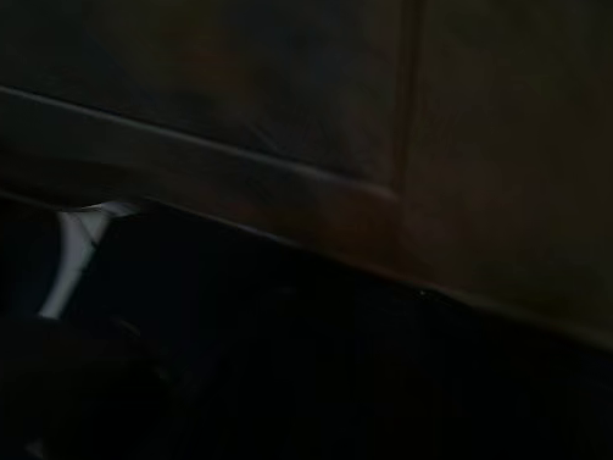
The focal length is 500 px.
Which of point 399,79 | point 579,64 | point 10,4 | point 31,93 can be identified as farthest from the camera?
point 31,93

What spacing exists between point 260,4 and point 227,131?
0.507 ft

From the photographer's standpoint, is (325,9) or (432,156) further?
(432,156)

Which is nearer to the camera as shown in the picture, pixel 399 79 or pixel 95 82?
pixel 399 79

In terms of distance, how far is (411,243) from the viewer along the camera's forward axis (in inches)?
18.31

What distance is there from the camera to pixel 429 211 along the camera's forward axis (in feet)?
1.27

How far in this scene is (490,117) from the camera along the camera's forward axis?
255 mm

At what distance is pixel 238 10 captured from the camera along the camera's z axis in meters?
0.24

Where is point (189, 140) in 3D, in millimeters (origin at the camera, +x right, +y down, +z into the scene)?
(-102, -77, 426)

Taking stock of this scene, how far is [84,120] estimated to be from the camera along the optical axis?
0.47 metres

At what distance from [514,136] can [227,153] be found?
0.24 m

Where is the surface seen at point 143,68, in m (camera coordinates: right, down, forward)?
(-0.112, -0.110, 0.336)

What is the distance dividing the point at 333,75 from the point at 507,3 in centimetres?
10.2

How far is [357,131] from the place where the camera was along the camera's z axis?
1.030 feet

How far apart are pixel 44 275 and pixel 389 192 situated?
622 millimetres

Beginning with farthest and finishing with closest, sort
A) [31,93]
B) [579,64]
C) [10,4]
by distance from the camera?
[31,93], [10,4], [579,64]

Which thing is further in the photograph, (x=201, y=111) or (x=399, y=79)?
(x=201, y=111)

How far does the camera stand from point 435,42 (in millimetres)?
218

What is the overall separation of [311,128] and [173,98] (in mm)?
109

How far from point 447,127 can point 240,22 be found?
0.13m

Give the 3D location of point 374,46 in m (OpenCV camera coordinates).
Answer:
(0.033, -0.088, 0.235)

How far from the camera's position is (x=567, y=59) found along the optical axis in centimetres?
20.1

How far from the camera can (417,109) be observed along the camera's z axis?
0.27 m
